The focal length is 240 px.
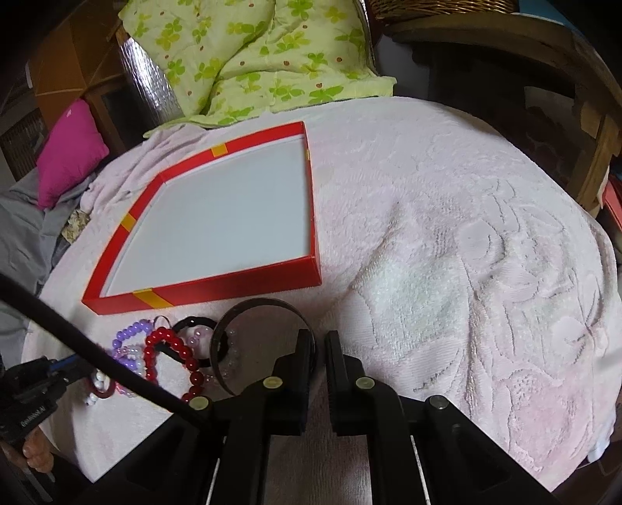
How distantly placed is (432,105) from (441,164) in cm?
32.8

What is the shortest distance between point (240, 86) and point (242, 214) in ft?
2.293

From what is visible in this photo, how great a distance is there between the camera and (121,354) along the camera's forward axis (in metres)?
0.154

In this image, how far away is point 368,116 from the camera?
0.366 meters

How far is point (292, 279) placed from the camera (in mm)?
155

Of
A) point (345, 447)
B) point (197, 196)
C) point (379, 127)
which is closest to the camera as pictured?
point (345, 447)

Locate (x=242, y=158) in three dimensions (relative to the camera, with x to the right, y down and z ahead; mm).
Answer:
(-105, -167, 306)

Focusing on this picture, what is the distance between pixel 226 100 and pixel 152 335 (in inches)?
31.45

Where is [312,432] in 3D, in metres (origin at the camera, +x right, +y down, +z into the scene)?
(-0.002, 0.085, 0.108)

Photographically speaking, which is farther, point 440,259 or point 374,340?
point 440,259

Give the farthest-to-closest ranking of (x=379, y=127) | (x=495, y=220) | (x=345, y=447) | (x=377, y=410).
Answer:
(x=379, y=127) → (x=495, y=220) → (x=345, y=447) → (x=377, y=410)

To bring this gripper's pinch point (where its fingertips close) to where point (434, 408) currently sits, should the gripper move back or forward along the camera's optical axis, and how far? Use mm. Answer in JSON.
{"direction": "back", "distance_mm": 69}

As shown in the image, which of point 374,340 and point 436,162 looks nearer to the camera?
point 374,340

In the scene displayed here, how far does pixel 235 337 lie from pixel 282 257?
2.72 inches

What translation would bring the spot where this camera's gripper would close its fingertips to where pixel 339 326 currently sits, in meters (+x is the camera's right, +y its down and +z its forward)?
(0.013, -0.005, 0.009)

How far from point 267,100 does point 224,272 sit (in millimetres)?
636

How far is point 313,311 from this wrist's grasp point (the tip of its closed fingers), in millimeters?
26

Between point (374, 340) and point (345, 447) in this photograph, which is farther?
point (374, 340)

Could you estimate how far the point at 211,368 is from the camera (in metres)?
0.138

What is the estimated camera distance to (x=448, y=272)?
0.488ft

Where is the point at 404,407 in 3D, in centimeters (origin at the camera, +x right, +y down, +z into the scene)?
(3.0, 4.5, 6.7)

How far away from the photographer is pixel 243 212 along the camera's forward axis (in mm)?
223

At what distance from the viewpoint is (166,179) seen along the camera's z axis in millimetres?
335

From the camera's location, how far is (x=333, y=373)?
85 mm

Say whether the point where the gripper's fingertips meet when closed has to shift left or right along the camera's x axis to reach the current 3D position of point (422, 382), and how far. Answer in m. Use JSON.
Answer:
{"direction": "right", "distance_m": 0.058}

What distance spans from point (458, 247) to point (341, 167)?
0.161 metres

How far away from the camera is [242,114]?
21.30 inches
